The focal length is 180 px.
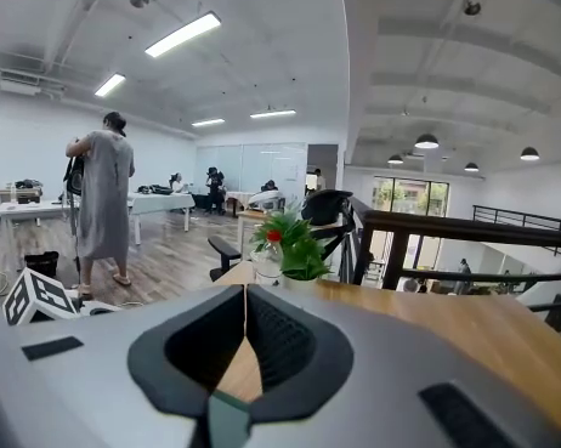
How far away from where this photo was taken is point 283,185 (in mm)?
5393

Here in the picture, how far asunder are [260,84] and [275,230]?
4861 mm

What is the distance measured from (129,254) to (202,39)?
3784mm

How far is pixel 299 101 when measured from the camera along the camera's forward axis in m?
4.72

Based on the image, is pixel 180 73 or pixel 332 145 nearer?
pixel 180 73

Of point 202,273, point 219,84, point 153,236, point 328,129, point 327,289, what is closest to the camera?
point 327,289

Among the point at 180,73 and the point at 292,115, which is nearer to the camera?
the point at 180,73

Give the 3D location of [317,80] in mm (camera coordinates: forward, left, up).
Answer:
(3582, -1002, 3293)

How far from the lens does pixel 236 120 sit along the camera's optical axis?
5422mm

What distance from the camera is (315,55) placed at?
104.98 inches

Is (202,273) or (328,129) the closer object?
(202,273)

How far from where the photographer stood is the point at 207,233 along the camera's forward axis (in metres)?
3.52

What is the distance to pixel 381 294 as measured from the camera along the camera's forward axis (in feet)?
2.10

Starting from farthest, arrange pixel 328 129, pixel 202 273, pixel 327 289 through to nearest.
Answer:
1. pixel 328 129
2. pixel 202 273
3. pixel 327 289

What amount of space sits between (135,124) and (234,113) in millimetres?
3250

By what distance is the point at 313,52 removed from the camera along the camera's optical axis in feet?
8.55

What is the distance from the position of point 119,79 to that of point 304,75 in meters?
3.80

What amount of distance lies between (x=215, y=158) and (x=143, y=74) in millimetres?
3440

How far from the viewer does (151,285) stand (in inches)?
62.02

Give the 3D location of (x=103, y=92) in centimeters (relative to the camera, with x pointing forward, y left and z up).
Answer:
(199.1, 336.6, 249.3)

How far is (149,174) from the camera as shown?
4544 mm

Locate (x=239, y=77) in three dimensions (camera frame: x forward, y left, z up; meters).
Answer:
(3.437, 0.844, 3.449)

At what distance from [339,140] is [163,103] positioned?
5.42 meters
